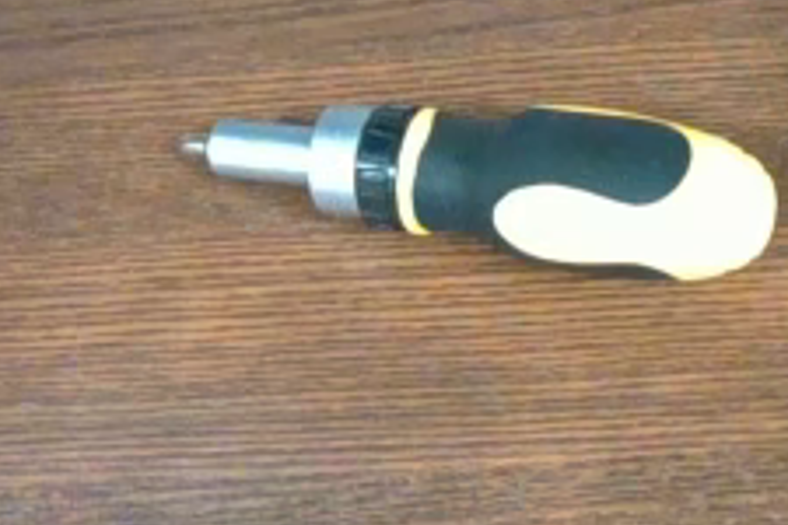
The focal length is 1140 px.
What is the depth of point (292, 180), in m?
0.224
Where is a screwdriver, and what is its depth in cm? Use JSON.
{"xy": [600, 190], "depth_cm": 19.7}
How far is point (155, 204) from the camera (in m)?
0.237
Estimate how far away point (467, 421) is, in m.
0.209
